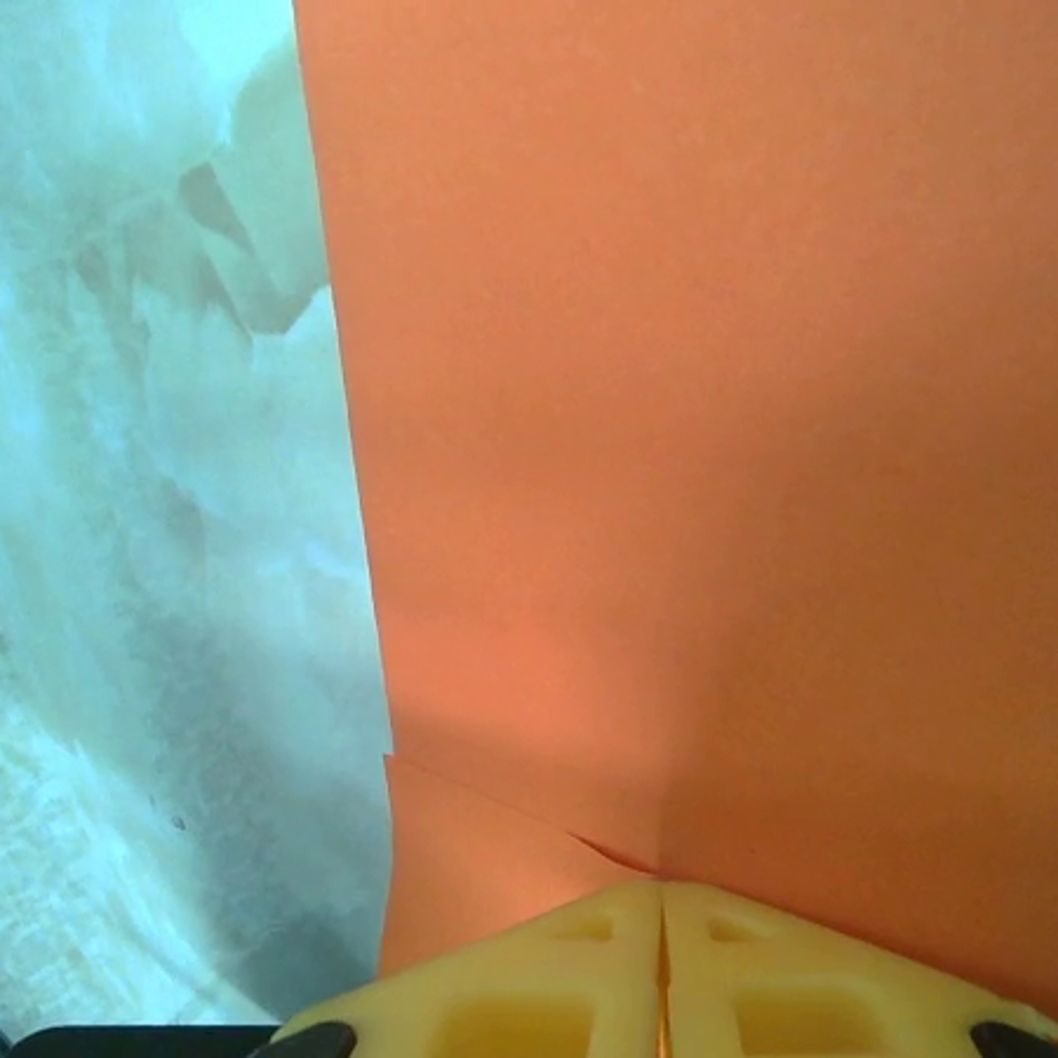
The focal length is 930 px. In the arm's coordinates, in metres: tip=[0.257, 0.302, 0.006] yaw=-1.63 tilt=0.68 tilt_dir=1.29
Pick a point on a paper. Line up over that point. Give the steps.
Paper: at (901, 471)
Where the gripper would land: (672, 923)
Gap right in the image ≈ 0.022 m
Gap up in the image ≈ 0.049 m
Image right, in the arm's axes = (cos(yaw), sin(yaw)) = (cos(-1.63), sin(-1.63)) = (-0.059, -0.998)
Image up, in the arm's axes = (-sin(yaw), cos(yaw)) = (0.998, -0.059)
Move = gap right × image right + gap up × image up = 0.022 × (-0.059, -0.998) + 0.049 × (0.998, -0.059) = (0.048, -0.025) m
Target = tip + move = (0.257, 0.302) + (0.048, -0.025) = (0.305, 0.277) m
Length of the move = √(0.048² + (-0.025)²) = 0.054 m
Lined up already (within 0.02 m)? 0.054 ≥ 0.02, so no
